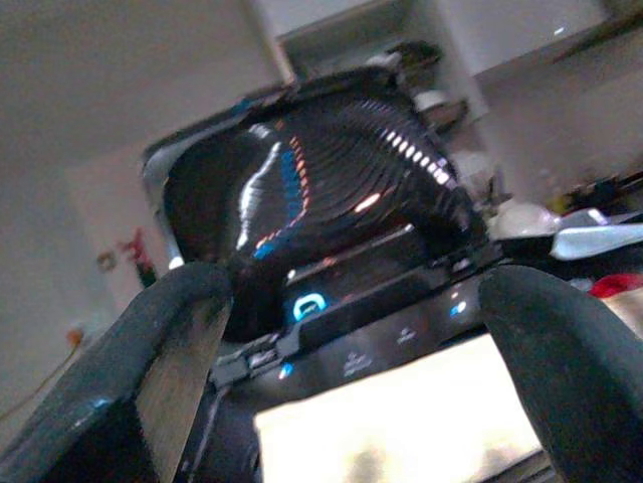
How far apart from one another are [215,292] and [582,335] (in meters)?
0.071

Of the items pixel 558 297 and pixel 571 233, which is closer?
pixel 558 297

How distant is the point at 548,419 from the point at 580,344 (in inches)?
0.82

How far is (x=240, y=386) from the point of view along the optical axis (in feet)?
1.947

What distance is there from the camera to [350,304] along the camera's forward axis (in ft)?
2.025

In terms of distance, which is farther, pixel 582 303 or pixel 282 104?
pixel 282 104

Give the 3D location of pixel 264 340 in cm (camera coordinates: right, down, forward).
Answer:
(-9.0, 14.8, 61.4)

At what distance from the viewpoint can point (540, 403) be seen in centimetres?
8.0

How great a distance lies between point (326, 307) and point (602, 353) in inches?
22.46

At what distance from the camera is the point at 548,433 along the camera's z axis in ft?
0.257

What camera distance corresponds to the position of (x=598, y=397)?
64 mm

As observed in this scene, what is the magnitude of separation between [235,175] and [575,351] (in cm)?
63.0

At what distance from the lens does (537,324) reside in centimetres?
7.9

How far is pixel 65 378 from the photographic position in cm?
6.1

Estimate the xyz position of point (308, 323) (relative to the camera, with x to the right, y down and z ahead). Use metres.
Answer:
(-0.024, 0.122, 0.614)

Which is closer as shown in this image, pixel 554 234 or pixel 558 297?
pixel 558 297

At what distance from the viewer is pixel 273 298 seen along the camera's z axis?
616 mm

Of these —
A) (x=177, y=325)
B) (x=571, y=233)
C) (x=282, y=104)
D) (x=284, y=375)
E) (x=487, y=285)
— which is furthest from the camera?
(x=282, y=104)

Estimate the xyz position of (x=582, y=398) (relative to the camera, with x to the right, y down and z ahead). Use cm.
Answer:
(4.3, 2.6, 6.8)

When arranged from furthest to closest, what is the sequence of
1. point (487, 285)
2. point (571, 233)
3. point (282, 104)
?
1. point (282, 104)
2. point (571, 233)
3. point (487, 285)

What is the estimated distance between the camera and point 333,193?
2.093 feet

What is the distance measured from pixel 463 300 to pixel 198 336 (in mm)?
616
